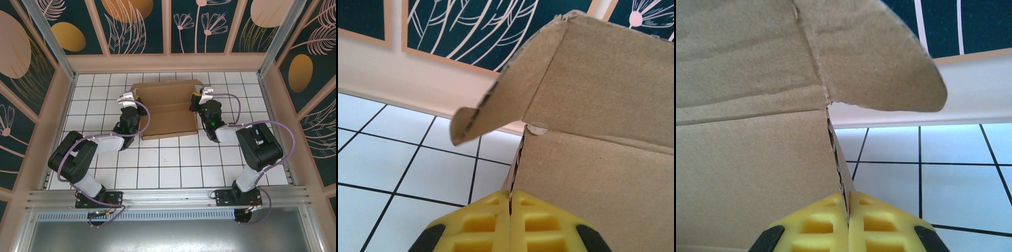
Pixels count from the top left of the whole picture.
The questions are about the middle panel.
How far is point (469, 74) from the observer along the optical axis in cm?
42.8

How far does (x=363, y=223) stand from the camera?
0.232 metres

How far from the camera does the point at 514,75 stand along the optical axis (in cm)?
7.2

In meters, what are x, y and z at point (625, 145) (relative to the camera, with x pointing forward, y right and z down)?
(0.098, 0.057, 0.009)

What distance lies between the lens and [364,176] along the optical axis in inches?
10.98

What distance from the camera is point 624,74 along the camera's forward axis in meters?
0.075

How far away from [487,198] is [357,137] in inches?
13.23

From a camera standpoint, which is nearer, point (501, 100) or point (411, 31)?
point (501, 100)

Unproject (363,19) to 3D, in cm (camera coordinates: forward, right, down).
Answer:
(37.5, -25.8, -19.6)

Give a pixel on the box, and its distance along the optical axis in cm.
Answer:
[601,173], 10.5 cm

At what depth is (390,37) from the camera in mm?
390

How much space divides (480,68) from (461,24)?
88mm

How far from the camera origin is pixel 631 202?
0.387 feet

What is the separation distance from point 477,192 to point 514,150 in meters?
0.129

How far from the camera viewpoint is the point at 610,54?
0.227 feet

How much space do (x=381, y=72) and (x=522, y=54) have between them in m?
0.451

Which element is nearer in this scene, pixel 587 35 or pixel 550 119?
pixel 587 35

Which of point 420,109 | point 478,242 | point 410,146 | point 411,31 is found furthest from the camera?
point 420,109
